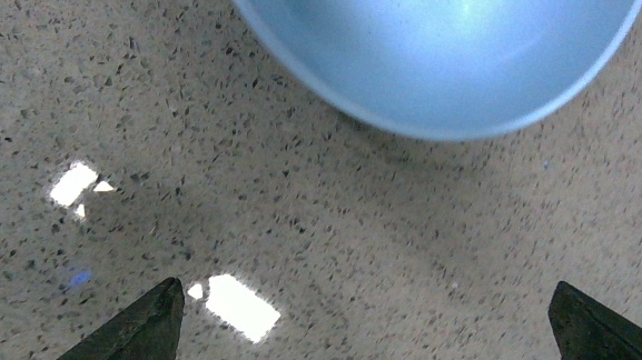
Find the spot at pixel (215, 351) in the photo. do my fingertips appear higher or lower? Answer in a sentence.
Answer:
The fingertips are higher in the photo.
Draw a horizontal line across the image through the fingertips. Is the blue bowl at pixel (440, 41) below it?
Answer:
No.
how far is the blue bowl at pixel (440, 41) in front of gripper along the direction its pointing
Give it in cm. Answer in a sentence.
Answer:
Depth-wise, along the approach, the blue bowl at pixel (440, 41) lies in front of the fingers by 9.8cm.
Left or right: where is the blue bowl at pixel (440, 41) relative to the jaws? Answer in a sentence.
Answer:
Compared with the jaws, the blue bowl at pixel (440, 41) is off to the right.
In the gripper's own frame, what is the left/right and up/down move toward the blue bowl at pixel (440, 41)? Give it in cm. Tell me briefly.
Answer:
Move the gripper 3.4cm to the right and 4.0cm up.
